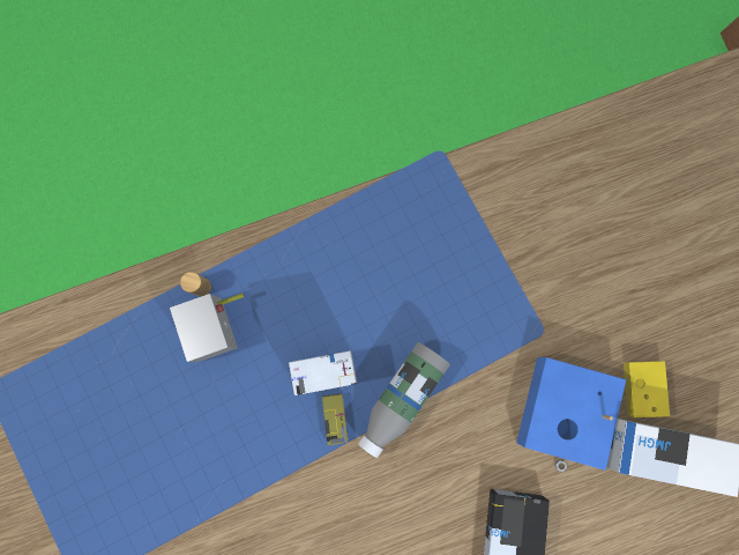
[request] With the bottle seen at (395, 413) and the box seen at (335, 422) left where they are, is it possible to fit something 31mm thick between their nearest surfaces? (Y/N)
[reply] N
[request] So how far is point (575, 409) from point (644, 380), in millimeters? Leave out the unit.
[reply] 108
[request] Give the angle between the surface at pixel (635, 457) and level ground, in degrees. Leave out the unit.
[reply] 0
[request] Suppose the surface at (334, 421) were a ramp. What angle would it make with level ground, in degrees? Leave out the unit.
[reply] 0
